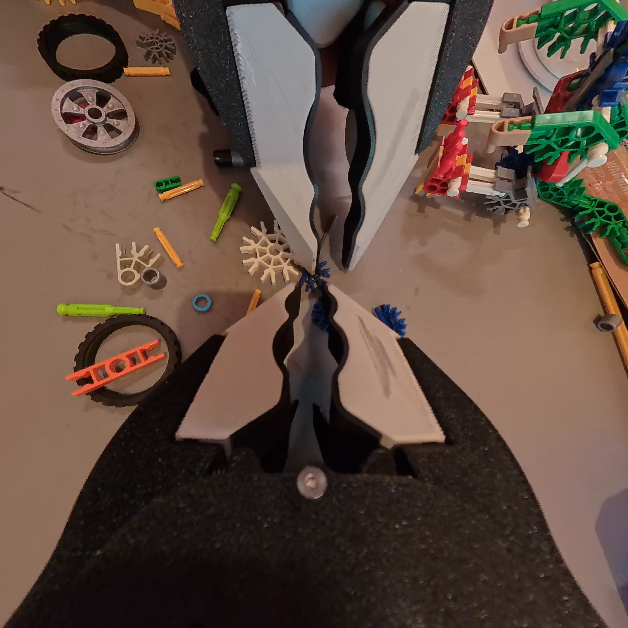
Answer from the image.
From the camera's viewpoint, the farther of the spot at pixel x=352, y=238 and the small dark-blue plastic snowflake connector @ x=314, y=277 is the small dark-blue plastic snowflake connector @ x=314, y=277.
The picture puts the spot at pixel x=309, y=341 at a depth of 0.150 metres.
The spot at pixel x=381, y=346 sits 0.091 metres from the camera.
